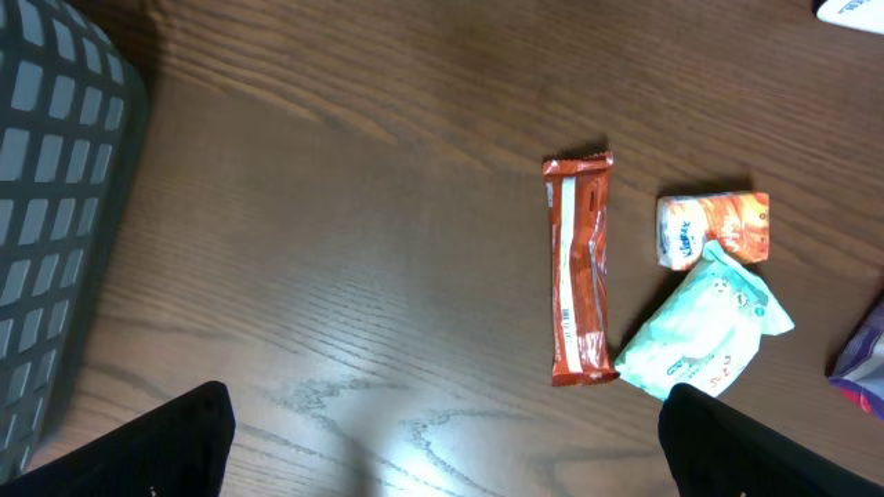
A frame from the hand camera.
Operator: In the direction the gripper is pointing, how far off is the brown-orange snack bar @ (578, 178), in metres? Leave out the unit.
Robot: 0.25
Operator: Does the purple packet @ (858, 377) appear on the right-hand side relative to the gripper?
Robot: yep
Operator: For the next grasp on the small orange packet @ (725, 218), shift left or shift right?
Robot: right
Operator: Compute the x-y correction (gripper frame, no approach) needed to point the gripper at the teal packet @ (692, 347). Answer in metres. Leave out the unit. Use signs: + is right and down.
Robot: [0.18, 0.14]
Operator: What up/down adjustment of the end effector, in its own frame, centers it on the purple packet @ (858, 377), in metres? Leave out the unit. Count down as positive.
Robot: 0.17
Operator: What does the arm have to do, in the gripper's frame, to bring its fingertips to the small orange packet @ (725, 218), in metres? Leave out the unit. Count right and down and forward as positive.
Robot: [0.21, 0.05, 0.23]
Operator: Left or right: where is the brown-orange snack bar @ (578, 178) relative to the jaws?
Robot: right
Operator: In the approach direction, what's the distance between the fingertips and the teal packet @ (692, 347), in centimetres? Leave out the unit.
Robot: 19
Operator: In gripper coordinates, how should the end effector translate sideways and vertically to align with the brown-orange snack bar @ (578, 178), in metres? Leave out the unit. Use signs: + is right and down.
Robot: [0.10, 0.03]
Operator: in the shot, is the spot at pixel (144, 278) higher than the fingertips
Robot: yep
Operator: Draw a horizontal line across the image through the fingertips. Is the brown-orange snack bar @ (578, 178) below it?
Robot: nope
